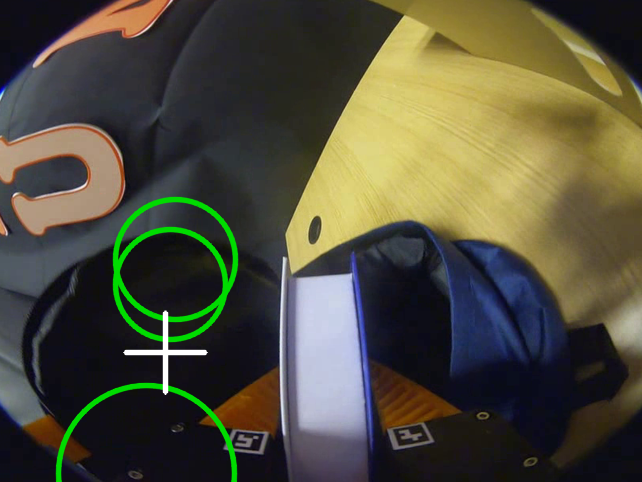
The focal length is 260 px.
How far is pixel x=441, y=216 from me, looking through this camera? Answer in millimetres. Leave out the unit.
227
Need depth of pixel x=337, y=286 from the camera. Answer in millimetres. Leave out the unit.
130
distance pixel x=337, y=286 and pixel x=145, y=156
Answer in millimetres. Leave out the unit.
443
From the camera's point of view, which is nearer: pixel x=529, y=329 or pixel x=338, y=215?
pixel x=529, y=329
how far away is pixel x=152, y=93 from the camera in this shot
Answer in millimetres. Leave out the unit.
275
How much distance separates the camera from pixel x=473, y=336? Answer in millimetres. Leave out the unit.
115
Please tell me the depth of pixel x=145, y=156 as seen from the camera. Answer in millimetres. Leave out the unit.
359
